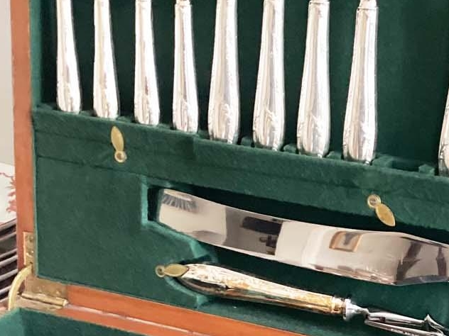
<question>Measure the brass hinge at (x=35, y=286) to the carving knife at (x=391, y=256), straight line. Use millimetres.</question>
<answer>257 mm.</answer>
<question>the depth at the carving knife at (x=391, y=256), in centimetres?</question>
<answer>82.7 cm.</answer>
